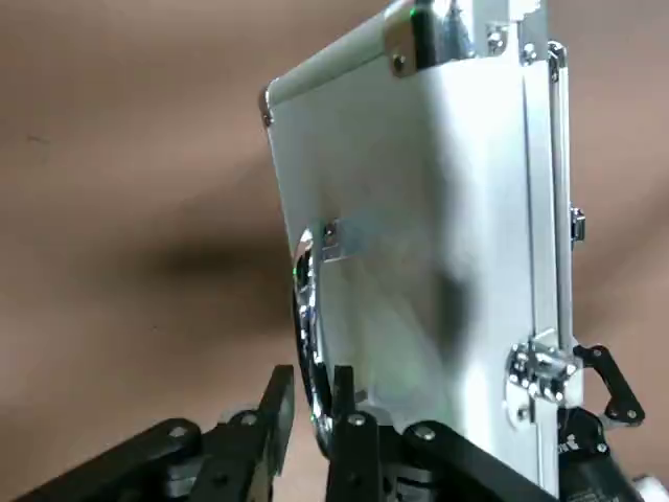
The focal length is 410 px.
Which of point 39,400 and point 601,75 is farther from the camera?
point 39,400

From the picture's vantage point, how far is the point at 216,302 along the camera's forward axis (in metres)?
0.410

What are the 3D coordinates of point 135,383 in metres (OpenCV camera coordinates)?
(-0.215, 0.135, 0.430)

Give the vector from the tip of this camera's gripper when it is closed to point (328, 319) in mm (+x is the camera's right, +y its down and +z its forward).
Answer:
(5, -23, 21)

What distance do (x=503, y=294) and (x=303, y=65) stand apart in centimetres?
11.9

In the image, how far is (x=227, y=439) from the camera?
0.100 meters

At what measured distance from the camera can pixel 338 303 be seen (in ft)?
0.571

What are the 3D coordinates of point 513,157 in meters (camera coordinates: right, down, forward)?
(0.055, -0.031, 0.125)

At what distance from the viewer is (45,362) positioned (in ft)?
1.378

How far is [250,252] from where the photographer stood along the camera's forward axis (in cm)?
39.8

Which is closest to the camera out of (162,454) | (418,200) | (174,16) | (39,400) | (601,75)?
(162,454)

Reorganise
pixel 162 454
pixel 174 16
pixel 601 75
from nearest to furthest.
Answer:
1. pixel 162 454
2. pixel 174 16
3. pixel 601 75

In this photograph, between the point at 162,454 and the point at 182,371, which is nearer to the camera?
the point at 162,454

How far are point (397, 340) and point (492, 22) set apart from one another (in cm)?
10.5

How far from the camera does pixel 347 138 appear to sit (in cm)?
15.1

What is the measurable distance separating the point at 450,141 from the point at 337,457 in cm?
8.8

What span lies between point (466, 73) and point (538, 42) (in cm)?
3.3

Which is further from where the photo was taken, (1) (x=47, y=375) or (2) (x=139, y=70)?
(1) (x=47, y=375)

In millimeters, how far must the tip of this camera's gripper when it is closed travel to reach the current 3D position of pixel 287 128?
104

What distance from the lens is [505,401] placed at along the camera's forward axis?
0.142m

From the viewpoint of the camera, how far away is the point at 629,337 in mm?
440

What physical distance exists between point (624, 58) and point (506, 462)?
0.391 m

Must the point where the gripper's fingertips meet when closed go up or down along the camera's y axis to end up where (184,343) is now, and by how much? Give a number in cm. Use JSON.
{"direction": "down", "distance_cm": 4.0}

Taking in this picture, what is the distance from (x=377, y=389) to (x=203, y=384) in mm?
322

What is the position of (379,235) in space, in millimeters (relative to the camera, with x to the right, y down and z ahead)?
(16, -8, 152)

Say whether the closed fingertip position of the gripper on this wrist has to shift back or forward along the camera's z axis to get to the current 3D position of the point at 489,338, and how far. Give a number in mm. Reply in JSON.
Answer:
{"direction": "back", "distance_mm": 23}

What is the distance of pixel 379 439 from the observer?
0.103 metres
